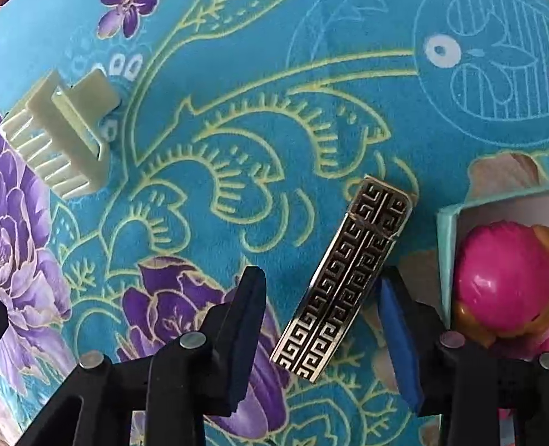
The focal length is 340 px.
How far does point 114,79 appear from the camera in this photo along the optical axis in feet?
0.482

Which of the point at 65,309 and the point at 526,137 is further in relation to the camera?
the point at 65,309

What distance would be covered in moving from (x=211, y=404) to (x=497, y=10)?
16.9 centimetres

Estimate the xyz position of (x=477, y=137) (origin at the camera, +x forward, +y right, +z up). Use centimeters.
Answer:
(10.9, 7.6, 3.1)

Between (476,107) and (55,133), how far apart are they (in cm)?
16.3

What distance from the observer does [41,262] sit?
0.174 metres

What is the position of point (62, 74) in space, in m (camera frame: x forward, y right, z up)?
(0.158, -0.128, 0.082)

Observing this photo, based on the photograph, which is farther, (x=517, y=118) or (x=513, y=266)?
(x=517, y=118)

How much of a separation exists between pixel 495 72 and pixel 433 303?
0.095 metres

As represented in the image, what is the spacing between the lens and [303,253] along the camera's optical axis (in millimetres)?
132

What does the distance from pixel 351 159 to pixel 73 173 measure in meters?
0.114

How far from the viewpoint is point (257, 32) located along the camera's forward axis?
0.413 feet

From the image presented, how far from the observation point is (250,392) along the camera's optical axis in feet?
0.470

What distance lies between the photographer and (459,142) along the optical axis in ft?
0.364

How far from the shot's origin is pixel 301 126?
0.126 metres

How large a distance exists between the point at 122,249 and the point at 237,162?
7.2 cm

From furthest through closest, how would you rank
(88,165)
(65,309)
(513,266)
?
(65,309), (88,165), (513,266)

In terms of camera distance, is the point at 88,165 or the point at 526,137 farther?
the point at 88,165

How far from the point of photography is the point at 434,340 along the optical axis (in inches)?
3.09

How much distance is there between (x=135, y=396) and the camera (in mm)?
73

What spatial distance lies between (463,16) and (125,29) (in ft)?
0.525

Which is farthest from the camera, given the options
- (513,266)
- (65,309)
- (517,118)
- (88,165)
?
(65,309)

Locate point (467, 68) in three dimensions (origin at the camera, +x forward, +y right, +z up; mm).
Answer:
(106, 73, 59)
